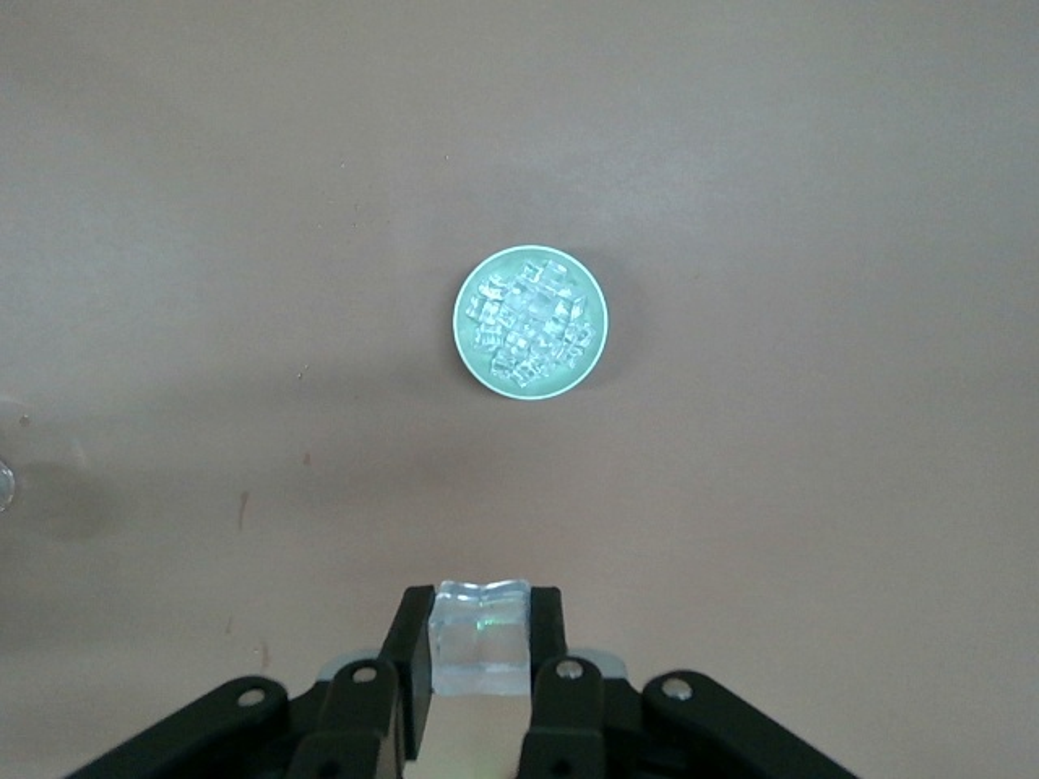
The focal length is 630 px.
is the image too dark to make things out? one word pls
No
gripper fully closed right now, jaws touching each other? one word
No
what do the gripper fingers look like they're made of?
They look like black plastic or coated metal, with metal screws.
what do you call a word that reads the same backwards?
A palindrome
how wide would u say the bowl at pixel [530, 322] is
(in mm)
137 millimetres
